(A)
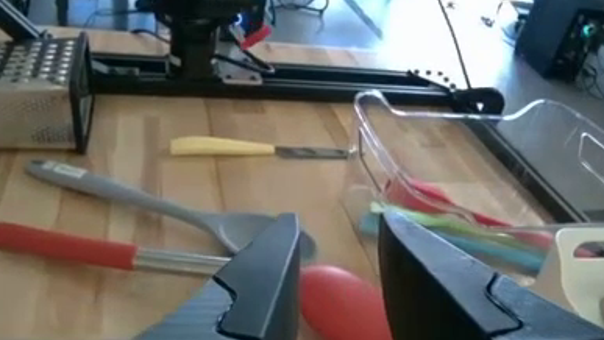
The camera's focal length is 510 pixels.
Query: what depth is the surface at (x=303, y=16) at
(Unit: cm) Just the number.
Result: 341
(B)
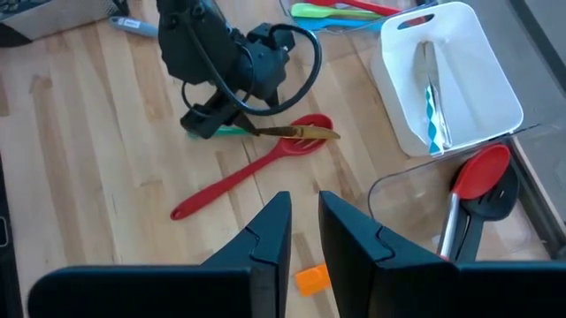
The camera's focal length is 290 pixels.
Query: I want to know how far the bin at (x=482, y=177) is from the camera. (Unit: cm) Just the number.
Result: 39
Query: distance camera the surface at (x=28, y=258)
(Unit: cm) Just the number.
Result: 41
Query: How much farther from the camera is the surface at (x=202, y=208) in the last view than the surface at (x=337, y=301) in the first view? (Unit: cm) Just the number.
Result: 7
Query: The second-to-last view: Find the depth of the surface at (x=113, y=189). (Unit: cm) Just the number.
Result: 44
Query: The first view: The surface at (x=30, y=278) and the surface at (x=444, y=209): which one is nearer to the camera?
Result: surface at (x=30, y=278)
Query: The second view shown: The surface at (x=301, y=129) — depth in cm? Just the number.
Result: 43
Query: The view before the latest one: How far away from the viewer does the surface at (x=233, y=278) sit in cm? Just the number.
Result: 8
